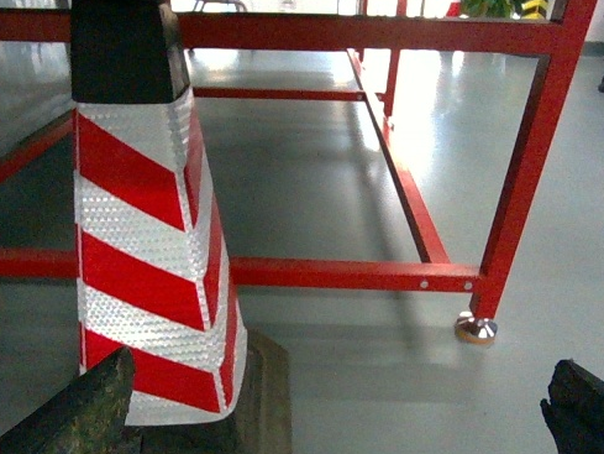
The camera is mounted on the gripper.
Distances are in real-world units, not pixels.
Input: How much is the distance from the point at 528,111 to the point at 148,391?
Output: My estimate is 68 centimeters.
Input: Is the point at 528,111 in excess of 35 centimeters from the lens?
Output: Yes
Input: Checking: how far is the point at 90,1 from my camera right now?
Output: Close to 47 centimeters.
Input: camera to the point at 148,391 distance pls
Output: About 62 centimeters from the camera.
